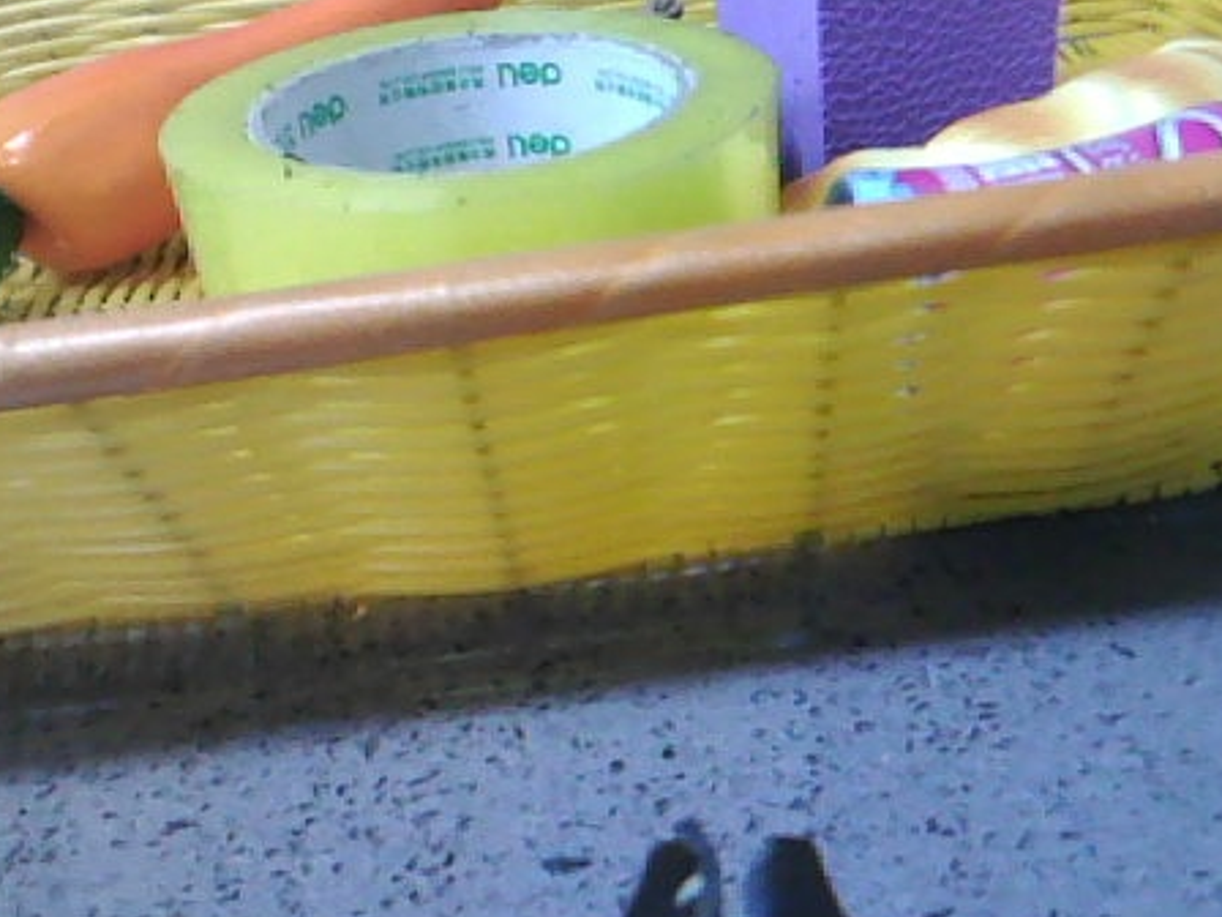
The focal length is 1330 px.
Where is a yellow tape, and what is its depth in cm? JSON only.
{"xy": [388, 148], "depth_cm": 28.7}
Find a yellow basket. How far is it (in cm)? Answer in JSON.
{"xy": [126, 451], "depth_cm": 16.3}
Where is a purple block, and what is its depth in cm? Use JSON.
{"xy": [890, 42], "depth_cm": 29.3}
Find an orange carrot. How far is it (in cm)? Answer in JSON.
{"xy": [66, 143], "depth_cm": 29.5}
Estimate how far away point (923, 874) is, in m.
0.171
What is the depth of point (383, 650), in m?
0.212
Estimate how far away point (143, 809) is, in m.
0.189
